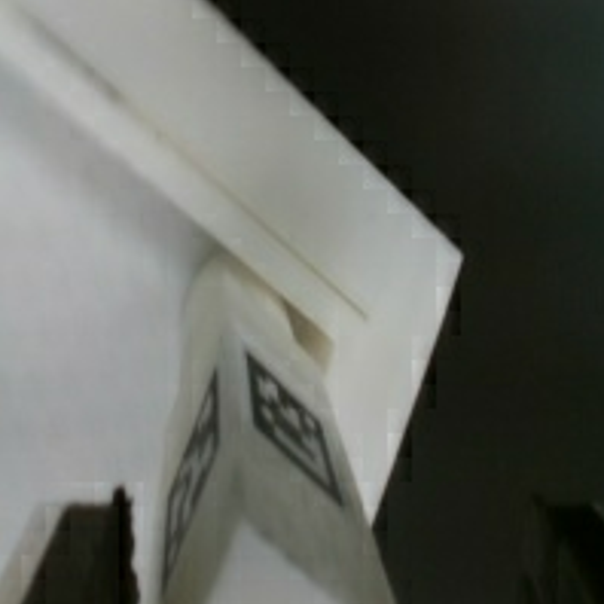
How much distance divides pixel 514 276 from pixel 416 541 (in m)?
0.064

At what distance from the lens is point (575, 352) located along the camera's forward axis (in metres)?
0.179

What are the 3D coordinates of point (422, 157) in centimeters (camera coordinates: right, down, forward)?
(3.9, -2.7, 15.7)

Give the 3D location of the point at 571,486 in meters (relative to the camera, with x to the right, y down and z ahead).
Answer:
(0.104, 0.040, 0.189)

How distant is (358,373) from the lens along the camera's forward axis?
0.460 ft

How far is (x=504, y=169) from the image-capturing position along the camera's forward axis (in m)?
0.162

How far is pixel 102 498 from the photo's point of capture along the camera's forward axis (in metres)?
0.155

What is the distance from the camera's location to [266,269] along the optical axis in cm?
13.1

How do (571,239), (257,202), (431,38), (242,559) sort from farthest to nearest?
(571,239) → (431,38) → (257,202) → (242,559)

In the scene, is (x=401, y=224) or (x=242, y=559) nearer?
(x=242, y=559)

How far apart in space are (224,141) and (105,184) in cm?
4.1

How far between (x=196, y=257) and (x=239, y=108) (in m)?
0.037

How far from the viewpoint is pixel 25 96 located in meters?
0.132

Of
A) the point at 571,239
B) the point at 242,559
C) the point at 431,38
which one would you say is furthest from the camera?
the point at 571,239

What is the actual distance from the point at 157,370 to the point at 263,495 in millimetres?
87

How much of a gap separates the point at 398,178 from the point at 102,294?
9.5cm

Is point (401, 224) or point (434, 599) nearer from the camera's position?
point (401, 224)

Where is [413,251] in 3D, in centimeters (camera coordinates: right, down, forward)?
(3.1, -0.8, 13.5)

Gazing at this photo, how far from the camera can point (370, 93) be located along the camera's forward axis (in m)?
0.150

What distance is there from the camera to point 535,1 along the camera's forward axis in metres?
0.155

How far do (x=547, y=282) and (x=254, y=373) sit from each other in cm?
12.4

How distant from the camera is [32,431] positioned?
0.147 m

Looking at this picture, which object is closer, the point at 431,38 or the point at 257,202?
the point at 257,202
